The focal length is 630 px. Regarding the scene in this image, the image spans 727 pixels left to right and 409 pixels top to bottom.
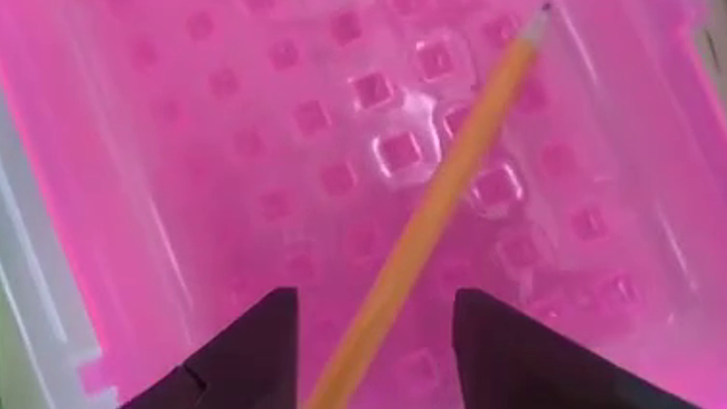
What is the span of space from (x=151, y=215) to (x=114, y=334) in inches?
1.39

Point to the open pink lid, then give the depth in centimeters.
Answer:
(355, 143), 15.8 centimeters

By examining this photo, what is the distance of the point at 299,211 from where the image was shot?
15.7 cm

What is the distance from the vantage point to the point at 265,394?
2.81 inches

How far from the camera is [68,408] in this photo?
120 mm

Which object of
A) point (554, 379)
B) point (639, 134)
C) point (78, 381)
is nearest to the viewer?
point (554, 379)

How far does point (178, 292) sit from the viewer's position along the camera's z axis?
0.496ft

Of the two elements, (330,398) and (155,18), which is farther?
(155,18)

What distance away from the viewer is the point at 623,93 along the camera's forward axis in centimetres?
14.3

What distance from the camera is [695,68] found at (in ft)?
0.428

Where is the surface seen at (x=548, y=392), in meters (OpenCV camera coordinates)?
(0.021, 0.021, 0.073)

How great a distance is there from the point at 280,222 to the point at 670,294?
0.091 m

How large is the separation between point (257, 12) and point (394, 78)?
40 mm

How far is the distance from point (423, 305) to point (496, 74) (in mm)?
58

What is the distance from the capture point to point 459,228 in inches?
5.90

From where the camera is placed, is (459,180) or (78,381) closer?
(78,381)

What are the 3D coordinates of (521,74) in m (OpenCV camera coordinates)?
(0.037, -0.031, 0.151)

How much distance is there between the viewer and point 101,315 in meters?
0.127
